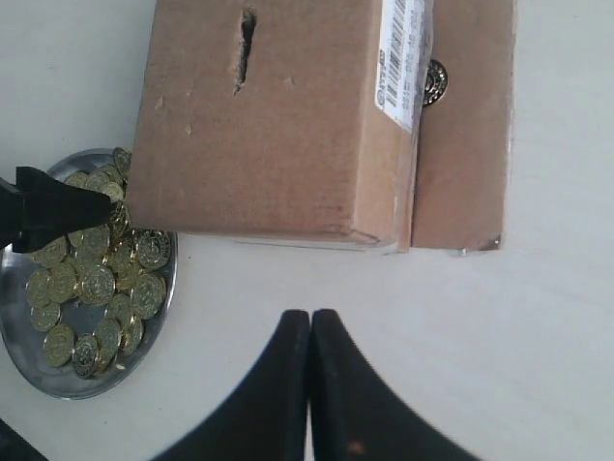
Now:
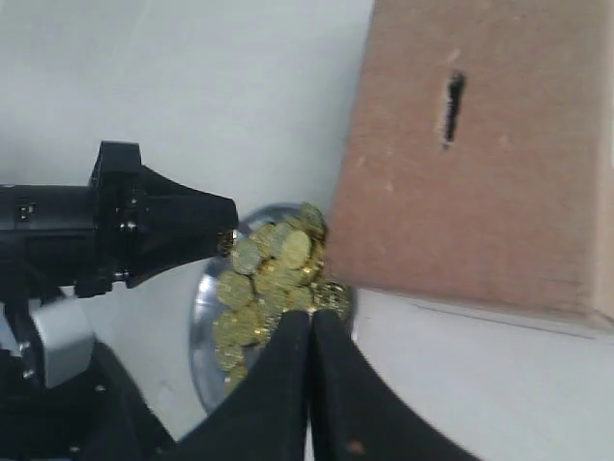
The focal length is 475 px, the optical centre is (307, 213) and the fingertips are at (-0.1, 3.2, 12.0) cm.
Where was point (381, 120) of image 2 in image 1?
[178, 60]
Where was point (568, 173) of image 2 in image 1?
[338, 112]
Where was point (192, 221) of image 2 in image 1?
out of view
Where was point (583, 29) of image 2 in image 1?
out of view
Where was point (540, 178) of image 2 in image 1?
[317, 117]
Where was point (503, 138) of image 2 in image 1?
[288, 78]
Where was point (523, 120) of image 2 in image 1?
[305, 61]
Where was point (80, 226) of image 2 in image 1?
out of view
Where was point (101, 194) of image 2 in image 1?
out of view
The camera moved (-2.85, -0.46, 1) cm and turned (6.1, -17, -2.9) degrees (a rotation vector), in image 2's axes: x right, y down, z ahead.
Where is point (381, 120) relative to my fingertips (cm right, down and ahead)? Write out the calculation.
Match in image 1: (178, 60)
Lens distortion: small
With the camera's turn undone = (178, 60) rotated by (-6.1, 17, 2.9) degrees = (330, 116)
Parallax in x = 330 − 381 = -51 px
Pixels from centre = 330 − 307 = 23 px
Depth = (focal length × move right − pixels from centre × move ahead) / parallax = (475 × (-2.85) − 23 × 1) / (-51) = (-1353.75 − 23) / (-51) = -1376.75 / (-51) = 27.0 cm
Right of the camera = (x − centre x) × depth / focal length = (381 − 307) × 27.0 / 475 = 4.2 cm
Down from the camera = (y − centre y) × depth / focal length = (120 − 213) × 27.0 / 475 = -5.3 cm
Offset = (right, down, depth) − fingertips = (4.2, -5.3, 27.0) − (-0.1, 3.2, 12.0) = (4.3, -8.5, 15.0) cm
Would the fingertips close on that exact spot? no
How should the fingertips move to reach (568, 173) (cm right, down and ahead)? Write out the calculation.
Match in image 1: (338, 112)
Lens distortion: small
With the camera's turn undone = (338, 112) rotated by (-6.1, 17, 2.9) degrees = (489, 165)
Parallax in x = 489 − 568 = -79 px
Pixels from centre = 489 − 307 = 182 px
Depth = (focal length × move right − pixels from centre × move ahead) / parallax = (475 × (-2.85) − 182 × 1) / (-79) = (-1353.75 − 182) / (-79) = -1535.75 / (-79) = 19.4 cm
Right of the camera ≈ 10.5 cm
Down from the camera ≈ -1.6 cm
Offset = (right, down, depth) − fingertips = (10.5, -1.6, 19.4) − (-0.1, 3.2, 12.0) = (10.6, -4.8, 7.4) cm
Would the fingertips close on that exact spot? no
